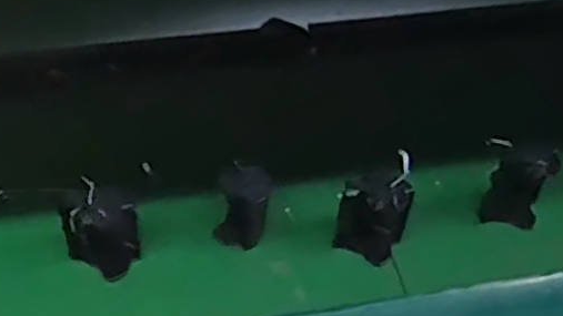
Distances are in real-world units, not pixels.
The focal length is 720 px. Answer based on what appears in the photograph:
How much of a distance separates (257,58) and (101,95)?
160mm

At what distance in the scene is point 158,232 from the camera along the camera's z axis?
0.572 meters

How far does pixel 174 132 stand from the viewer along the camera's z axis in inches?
27.97

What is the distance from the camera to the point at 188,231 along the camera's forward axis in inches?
22.78

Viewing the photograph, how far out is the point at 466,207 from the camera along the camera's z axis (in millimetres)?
598

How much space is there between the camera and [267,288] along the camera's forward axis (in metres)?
0.553

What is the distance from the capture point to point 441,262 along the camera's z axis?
58.0 centimetres

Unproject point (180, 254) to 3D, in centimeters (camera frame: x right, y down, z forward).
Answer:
(-8.0, 7.7, 56.1)

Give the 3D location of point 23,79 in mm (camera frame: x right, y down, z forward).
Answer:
(-255, -77, 705)

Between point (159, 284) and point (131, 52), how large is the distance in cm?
25.5

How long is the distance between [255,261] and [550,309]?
0.219m

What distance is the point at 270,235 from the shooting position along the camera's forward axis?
0.579 metres

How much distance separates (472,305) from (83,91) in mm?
416

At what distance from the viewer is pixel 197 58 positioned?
71.8 cm

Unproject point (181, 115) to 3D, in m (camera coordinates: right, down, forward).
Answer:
(-0.099, -0.041, 0.710)

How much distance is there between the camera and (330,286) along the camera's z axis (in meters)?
0.551
